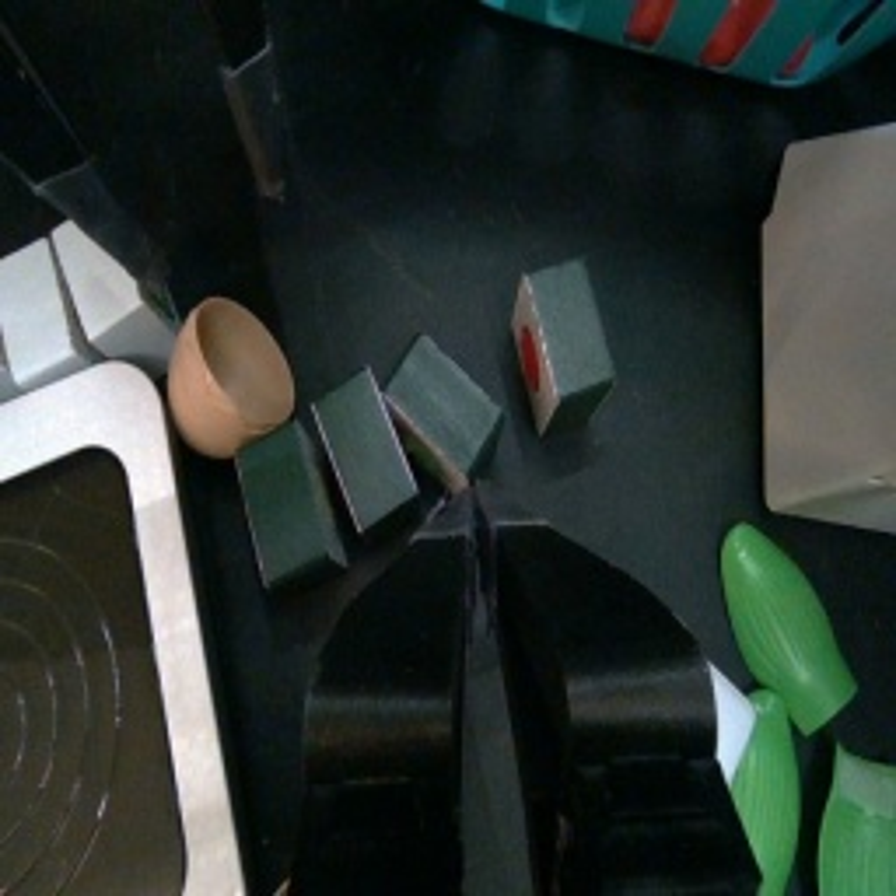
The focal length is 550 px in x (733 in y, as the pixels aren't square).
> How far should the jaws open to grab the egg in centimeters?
Somewhere near 4.2 cm.
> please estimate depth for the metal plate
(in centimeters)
17.0 cm.
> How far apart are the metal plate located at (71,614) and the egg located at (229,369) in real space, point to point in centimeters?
7.5 cm
